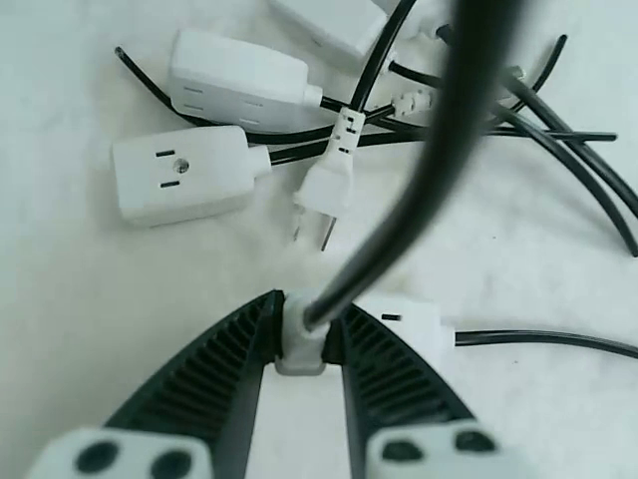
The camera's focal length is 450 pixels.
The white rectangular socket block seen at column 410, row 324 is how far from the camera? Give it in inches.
Approx. 6.9 inches
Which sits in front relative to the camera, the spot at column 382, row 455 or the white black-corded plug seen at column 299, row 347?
The spot at column 382, row 455
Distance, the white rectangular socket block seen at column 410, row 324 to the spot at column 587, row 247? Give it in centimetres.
Approx. 8.0 centimetres
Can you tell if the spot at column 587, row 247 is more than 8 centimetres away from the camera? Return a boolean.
True
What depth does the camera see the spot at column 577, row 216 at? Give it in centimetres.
Approx. 18.7 centimetres
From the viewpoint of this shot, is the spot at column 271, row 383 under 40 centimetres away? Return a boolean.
True
